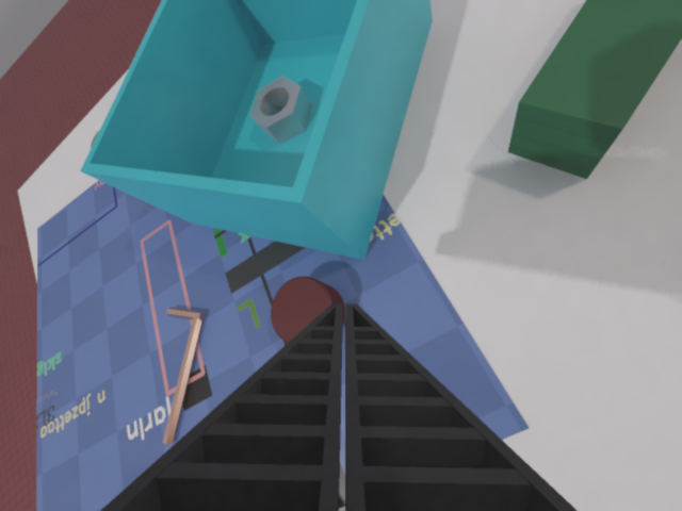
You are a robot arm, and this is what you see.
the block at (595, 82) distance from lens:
0.132 m
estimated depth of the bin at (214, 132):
0.253 m
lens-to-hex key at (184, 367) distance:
0.211 m
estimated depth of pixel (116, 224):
0.293 m
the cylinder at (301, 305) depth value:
0.172 m
